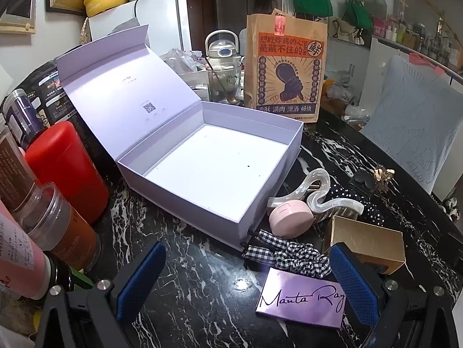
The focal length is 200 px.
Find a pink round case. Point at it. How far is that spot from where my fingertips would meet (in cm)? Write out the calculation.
Where the fingertips would meet: pixel (245, 236), depth ≈ 13.1 cm
Pink round case: pixel (290, 218), depth ≈ 20.4 cm
Forward = object depth - fingertip depth = 20.4 - 13.1 = 7.3 cm
Right of the fingertips ≈ 4.8 cm
Down from the fingertips ≈ 0.1 cm
Distance = √(forward² + right² + down²) = √(7.3² + 4.8² + 0.1²) = 8.7 cm
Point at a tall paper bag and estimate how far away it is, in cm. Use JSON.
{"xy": [287, 69], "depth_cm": 33.0}
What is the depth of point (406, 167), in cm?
63.4
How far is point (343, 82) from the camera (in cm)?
181.8
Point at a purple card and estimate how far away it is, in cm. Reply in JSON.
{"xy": [301, 299], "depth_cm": 16.8}
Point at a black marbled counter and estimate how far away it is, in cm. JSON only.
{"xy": [188, 309], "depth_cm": 17.6}
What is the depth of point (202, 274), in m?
0.20
